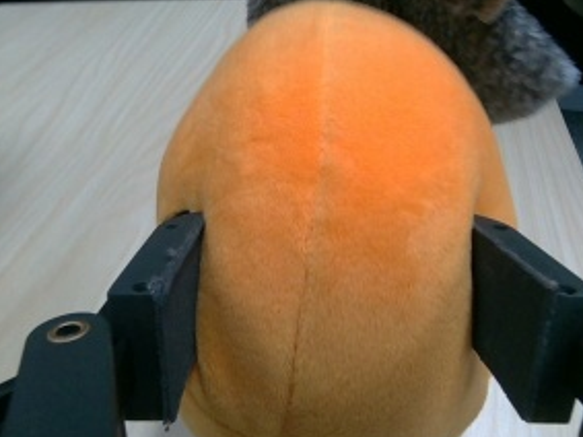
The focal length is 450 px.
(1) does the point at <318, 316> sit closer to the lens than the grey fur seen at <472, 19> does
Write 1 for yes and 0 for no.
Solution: 1
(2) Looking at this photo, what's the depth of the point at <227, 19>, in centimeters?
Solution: 43.4 centimeters.
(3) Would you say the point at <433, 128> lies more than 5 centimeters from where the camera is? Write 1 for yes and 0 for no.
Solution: 1
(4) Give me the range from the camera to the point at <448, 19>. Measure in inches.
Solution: 5.9 inches.
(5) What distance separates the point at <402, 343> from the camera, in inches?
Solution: 3.0 inches.
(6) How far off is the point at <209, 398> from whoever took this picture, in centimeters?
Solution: 8.4 centimeters.
